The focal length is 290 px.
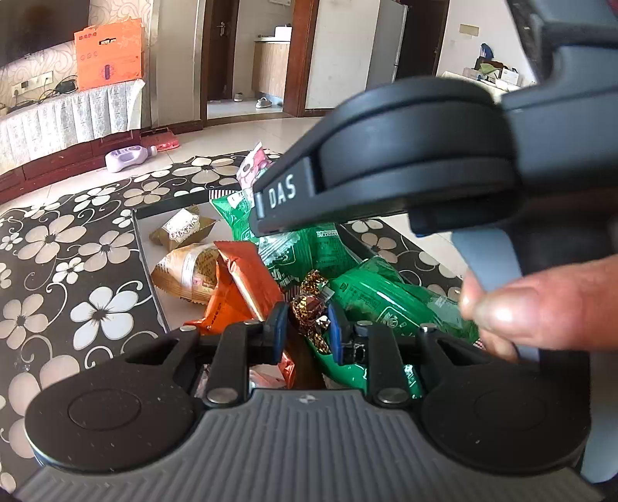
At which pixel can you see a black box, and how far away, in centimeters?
(145, 246), 25.8 centimeters

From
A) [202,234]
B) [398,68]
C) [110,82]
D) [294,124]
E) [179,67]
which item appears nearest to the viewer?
[202,234]

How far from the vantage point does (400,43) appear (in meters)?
2.701

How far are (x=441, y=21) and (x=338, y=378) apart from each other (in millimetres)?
4697

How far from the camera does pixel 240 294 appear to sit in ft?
0.584

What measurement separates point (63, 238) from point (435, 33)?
181.70 inches

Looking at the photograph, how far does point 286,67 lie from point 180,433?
313.2cm

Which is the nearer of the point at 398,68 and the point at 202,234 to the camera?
the point at 202,234

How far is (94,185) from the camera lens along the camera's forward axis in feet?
3.940

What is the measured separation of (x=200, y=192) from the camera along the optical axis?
0.287 meters

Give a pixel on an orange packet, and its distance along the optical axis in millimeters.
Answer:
[239,285], 175 millimeters

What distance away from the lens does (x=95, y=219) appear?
297 millimetres

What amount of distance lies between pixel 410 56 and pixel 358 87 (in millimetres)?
1182

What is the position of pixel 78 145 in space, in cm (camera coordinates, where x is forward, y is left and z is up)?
(119.4, 131.5, 55.8)

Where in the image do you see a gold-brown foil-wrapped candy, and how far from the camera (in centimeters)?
(309, 309), 15.3 centimeters

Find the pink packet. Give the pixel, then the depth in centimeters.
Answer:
(252, 165), 20.1 centimeters

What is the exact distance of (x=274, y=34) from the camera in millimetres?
2811

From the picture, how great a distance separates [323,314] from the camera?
15.1 cm

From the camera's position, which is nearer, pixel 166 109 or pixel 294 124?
pixel 166 109

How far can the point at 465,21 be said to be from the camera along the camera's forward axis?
8.693 ft

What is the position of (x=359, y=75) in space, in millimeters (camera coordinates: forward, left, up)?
(2659, -537, 1764)
